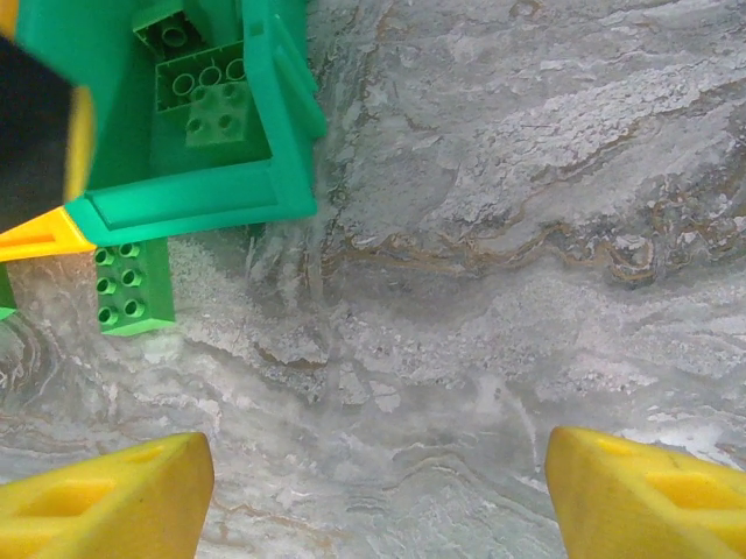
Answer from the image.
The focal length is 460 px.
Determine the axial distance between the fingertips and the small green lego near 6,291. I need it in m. 0.175 metres
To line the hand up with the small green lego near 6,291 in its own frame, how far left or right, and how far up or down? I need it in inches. 8.8 inches to the left, 2.0 inches down
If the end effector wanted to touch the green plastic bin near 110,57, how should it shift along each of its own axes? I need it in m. 0.139 metres to the left, 0.077 metres up, 0.194 metres forward
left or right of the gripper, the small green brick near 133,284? left
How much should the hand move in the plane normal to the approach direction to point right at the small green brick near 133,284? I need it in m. 0.123 metres to the left, 0.029 metres down
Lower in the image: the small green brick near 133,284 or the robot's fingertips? the robot's fingertips
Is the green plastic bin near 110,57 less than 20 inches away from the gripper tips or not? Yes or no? yes
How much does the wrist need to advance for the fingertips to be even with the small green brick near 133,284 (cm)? 13.9 centimetres
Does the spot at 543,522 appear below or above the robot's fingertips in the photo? below
